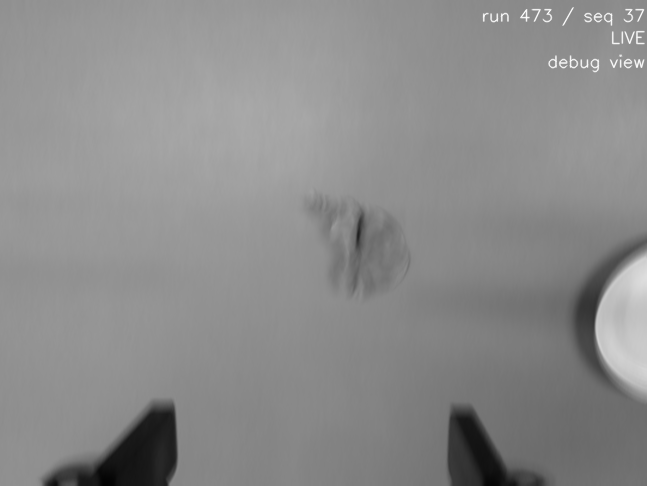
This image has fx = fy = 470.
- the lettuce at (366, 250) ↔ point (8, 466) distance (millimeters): 647
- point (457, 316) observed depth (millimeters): 575
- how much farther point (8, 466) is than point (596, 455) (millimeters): 140
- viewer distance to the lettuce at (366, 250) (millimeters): 572
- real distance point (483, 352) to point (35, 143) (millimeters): 642
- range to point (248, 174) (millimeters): 587
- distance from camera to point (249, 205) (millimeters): 593
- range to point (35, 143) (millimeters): 622
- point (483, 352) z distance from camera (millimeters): 577
